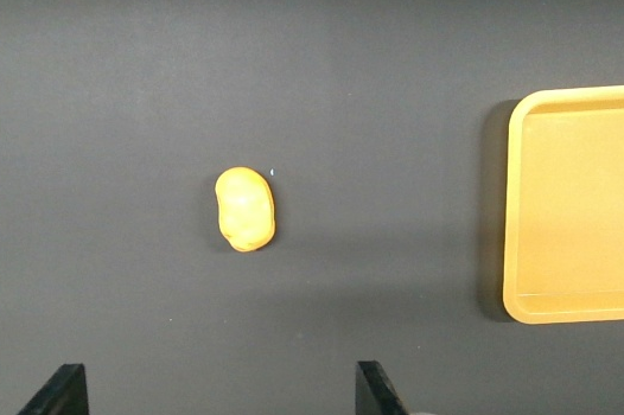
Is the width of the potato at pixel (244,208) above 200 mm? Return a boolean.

False

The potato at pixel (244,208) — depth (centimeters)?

Approximately 49.4 cm.

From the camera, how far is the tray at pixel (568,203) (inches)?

Approximately 20.9 in.

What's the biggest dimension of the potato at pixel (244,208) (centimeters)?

Approximately 9.6 cm.

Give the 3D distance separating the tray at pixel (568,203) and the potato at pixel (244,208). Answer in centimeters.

Approximately 37.8 cm.

